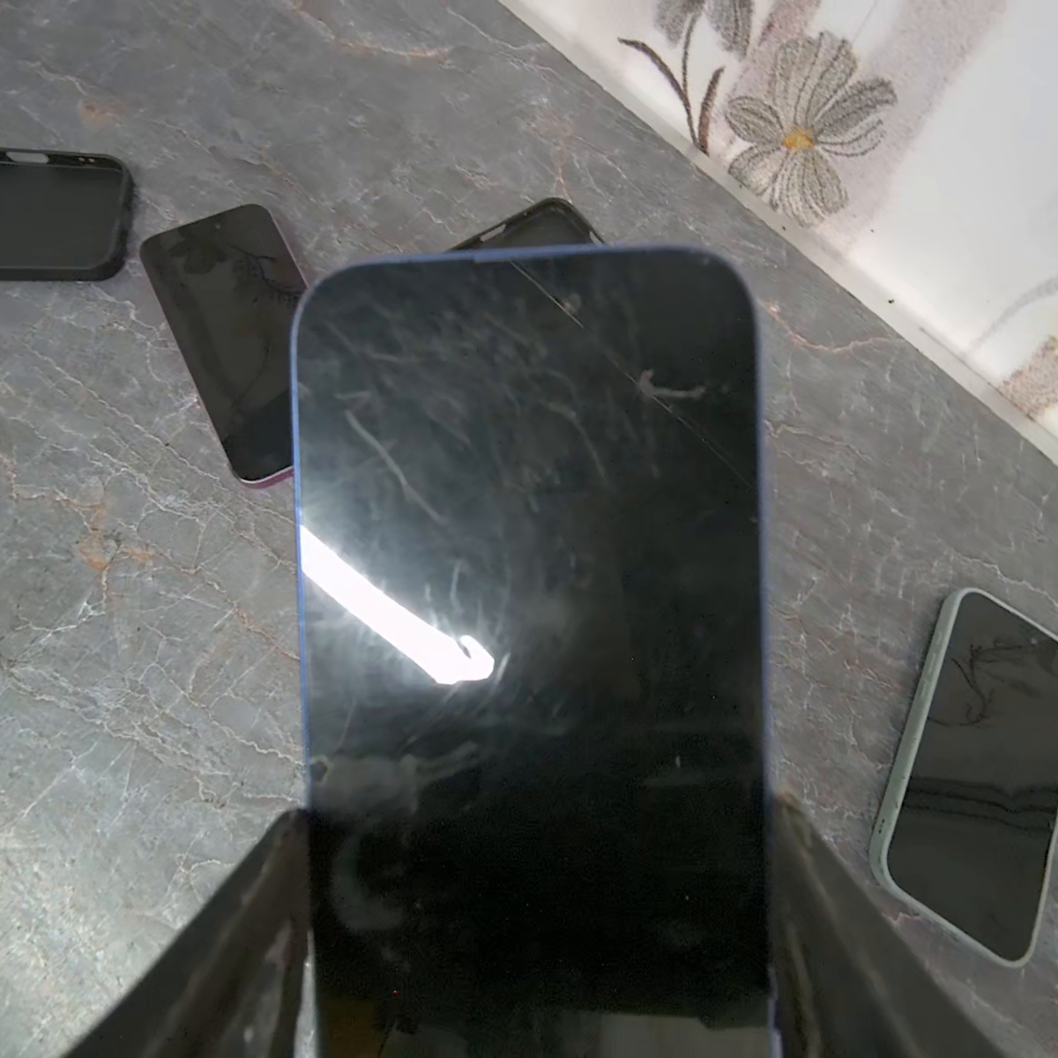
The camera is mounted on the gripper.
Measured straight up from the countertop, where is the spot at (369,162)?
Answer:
It's 0.0 cm up.
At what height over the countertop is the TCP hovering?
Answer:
I'd estimate 17.7 cm.
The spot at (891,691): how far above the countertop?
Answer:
Its height is 0.0 cm.
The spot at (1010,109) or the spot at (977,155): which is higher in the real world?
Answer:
It's the spot at (1010,109).
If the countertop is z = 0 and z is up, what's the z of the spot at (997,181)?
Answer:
It's 6.7 cm up.
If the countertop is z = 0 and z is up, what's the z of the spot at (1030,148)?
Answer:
Its height is 8.7 cm.
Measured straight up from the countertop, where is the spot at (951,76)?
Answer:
It's 9.1 cm up.
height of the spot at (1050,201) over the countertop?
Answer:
It's 7.4 cm up.
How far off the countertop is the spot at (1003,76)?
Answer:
Its height is 10.4 cm.
